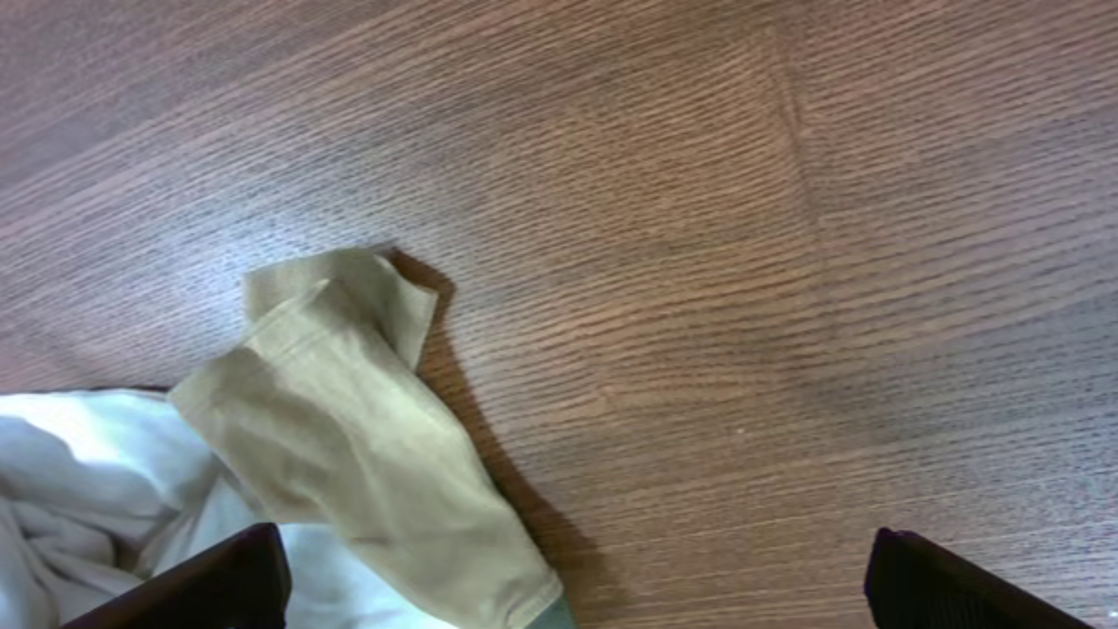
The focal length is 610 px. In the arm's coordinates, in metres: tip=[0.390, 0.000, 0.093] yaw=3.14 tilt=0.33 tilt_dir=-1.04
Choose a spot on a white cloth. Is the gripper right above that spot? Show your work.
White cloth: pixel (122, 501)
Spot straight below the gripper: (647, 397)
Offset right in the image ≈ -0.214 m
Offset up in the image ≈ -0.056 m
Image right, in the arm's axes = (cos(yaw), sin(yaw)) = (cos(3.14), sin(3.14)) = (-1.000, 0.002)
Image up, in the arm's axes = (-sin(yaw), cos(yaw)) = (-0.002, -1.000)
Move = offset right · image right + offset up · image up = -0.214 · (-1.000, 0.002) + (-0.056) · (-0.002, -1.000) = (0.214, 0.056) m
New position = tip + move = (0.390, 0.000) + (0.214, 0.056) = (0.604, 0.056) m
Length of the move = √(0.214² + 0.056²) = 0.221 m
Lined up (within 0.02 m)? 0.221 ≥ 0.02, so no
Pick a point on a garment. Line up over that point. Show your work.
Garment: pixel (318, 413)
Spot straight below the gripper: (647, 397)
Offset right in the image ≈ -0.112 m
Offset up in the image ≈ -0.009 m
Image right, in the arm's axes = (cos(yaw), sin(yaw)) = (cos(3.14), sin(3.14)) = (-1.000, 0.002)
Image up, in the arm's axes = (-sin(yaw), cos(yaw)) = (-0.002, -1.000)
Move = offset right · image right + offset up · image up = -0.112 · (-1.000, 0.002) + (-0.009) · (-0.002, -1.000) = (0.112, 0.009) m
New position = tip + move = (0.390, 0.000) + (0.112, 0.009) = (0.502, 0.009) m
Length of the move = √(0.112² + 0.009²) = 0.112 m
Lined up to begin with (within 0.02 m)? 0.112 ≥ 0.02, so no
